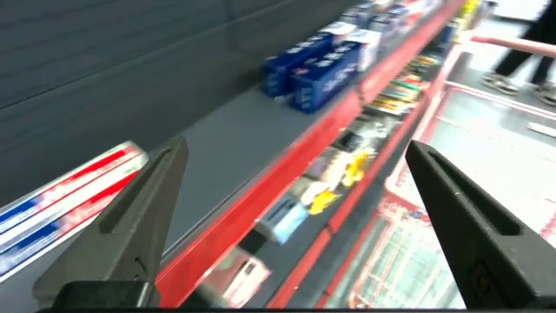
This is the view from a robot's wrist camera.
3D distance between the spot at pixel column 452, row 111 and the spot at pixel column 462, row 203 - 224.9 centimeters
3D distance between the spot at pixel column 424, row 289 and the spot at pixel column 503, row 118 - 148.6 centimeters
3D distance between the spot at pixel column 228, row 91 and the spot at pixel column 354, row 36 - 24.0 centimeters
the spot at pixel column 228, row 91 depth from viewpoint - 48.2 centimeters
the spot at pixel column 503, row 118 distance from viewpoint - 195.2 centimeters
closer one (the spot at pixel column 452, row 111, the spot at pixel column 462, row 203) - the spot at pixel column 462, row 203
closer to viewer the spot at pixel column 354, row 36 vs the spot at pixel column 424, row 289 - the spot at pixel column 354, row 36
